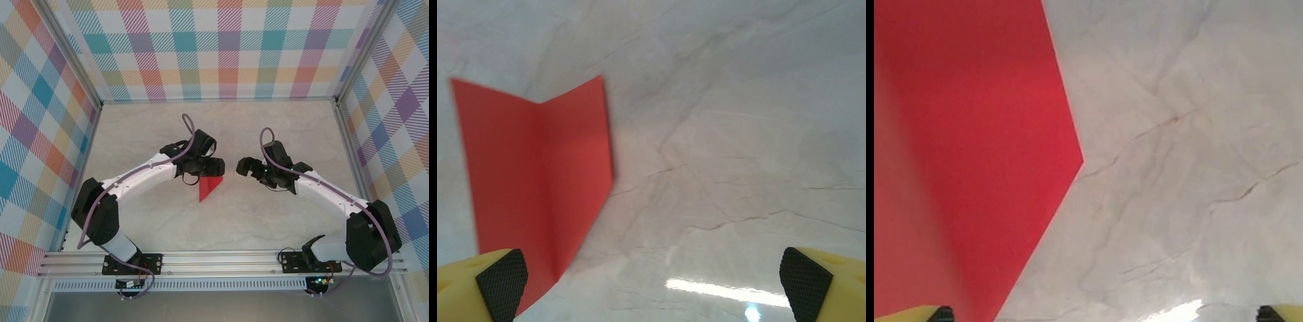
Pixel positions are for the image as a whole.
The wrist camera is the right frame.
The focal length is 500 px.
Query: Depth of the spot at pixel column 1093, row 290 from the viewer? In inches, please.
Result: 9.0 in
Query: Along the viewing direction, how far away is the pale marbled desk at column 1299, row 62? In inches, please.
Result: 10.1 in
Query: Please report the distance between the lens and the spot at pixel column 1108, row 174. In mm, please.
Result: 227 mm
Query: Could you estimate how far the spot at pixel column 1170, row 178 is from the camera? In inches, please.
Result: 9.3 in
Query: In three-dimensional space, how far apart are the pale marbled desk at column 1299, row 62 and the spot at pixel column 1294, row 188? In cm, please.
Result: 6.6 cm
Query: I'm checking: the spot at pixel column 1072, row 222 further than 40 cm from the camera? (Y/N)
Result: N
